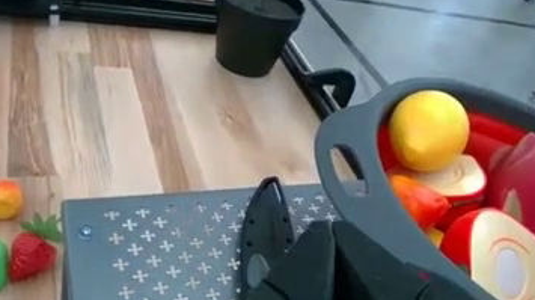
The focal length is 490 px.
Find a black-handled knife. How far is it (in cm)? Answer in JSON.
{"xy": [265, 240], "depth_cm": 26.0}
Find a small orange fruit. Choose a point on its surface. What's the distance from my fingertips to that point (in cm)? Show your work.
Where the fingertips would meet: pixel (332, 241), depth ≈ 10.9 cm
Small orange fruit: pixel (2, 195), depth ≈ 37.9 cm
Ahead = object depth - fingertip depth = 37.9 - 10.9 = 27.0 cm
Right of the fingertips ≈ -23.1 cm
Down from the fingertips ≈ 1.1 cm
Total distance = √(ahead² + right² + down²) = √(27.0² + (-23.1)² + 1.1²) = 35.6 cm
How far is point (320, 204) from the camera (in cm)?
31.4
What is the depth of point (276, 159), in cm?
56.1
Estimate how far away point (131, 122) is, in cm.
53.0
